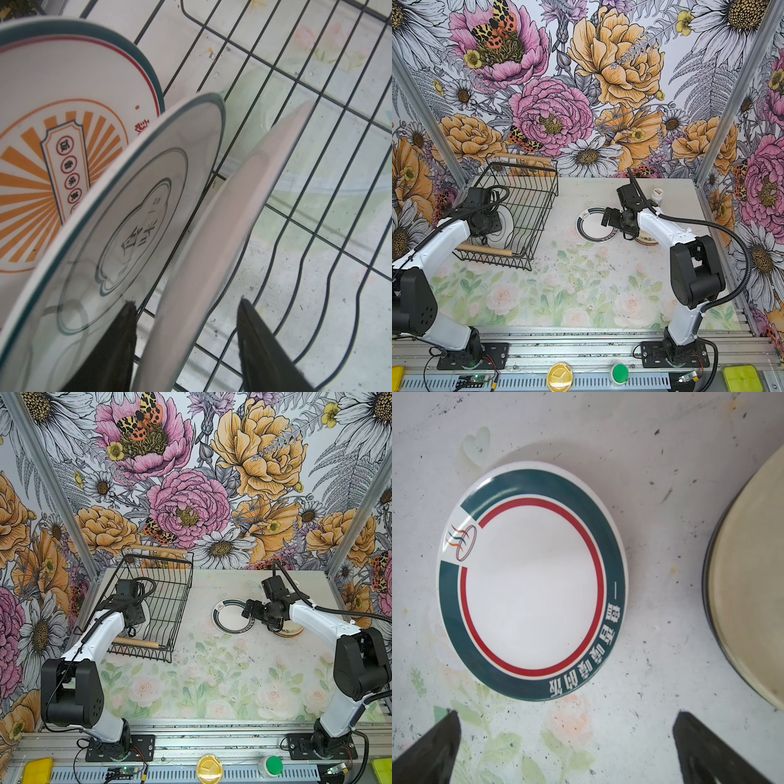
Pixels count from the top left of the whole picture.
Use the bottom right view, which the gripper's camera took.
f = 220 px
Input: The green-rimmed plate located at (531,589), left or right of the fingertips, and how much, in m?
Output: 0.028 meters to the left
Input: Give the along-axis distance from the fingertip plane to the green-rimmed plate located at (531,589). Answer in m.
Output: 0.108 meters
